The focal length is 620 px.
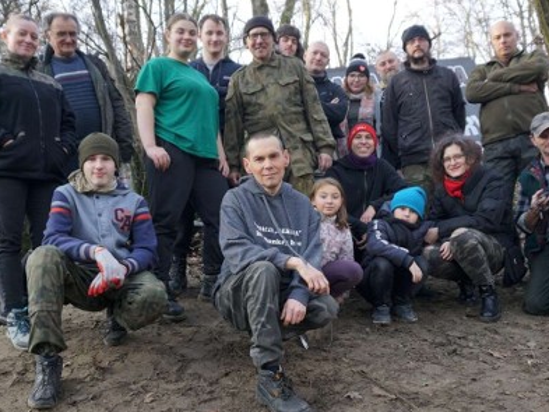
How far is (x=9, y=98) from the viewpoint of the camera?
3.90 meters

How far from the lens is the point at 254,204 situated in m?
3.58

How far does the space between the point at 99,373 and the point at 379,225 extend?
7.22 ft

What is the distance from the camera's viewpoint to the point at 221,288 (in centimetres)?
338

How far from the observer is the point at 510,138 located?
206 inches

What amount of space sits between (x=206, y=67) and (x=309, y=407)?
9.61 ft

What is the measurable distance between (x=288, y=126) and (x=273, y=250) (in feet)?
5.30

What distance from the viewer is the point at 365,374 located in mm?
3577

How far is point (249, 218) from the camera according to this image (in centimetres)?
350

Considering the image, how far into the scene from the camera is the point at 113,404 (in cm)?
320

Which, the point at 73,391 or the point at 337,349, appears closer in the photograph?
the point at 73,391

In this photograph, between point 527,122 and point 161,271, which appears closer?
point 161,271

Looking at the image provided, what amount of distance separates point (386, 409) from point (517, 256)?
2228 millimetres

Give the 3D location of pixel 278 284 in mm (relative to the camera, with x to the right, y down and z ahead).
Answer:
(22, 406, 3173)

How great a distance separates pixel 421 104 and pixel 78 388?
3612 millimetres

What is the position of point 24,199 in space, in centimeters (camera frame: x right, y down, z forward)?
(-160, -4, 393)

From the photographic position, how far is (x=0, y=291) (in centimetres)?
381

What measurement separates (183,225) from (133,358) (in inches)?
54.2

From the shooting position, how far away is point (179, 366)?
361 cm

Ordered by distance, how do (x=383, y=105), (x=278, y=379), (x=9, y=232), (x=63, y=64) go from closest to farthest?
(x=278, y=379), (x=9, y=232), (x=63, y=64), (x=383, y=105)

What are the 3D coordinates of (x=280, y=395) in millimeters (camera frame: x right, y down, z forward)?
(28, 962, 3081)

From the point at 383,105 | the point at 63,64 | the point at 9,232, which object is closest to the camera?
the point at 9,232

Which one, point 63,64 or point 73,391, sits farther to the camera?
point 63,64
